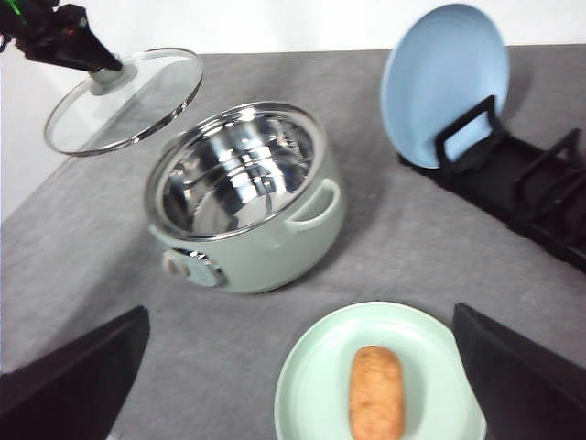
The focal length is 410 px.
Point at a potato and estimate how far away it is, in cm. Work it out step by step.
Pixel: (375, 391)
Endpoints: (349, 392), (403, 392)
Size in pixels = 403 − 349 = 54 px
True size ≈ 4.8 cm
Depth = focal length × true size / size in pixels = 410 × 4.8 / 54 = 36.4 cm
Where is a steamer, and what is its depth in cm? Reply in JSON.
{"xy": [245, 196], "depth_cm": 61.2}
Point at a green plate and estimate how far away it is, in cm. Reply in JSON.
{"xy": [311, 368], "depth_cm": 45.0}
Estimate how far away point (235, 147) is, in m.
0.589
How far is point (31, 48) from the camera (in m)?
0.428
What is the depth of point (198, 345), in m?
0.519
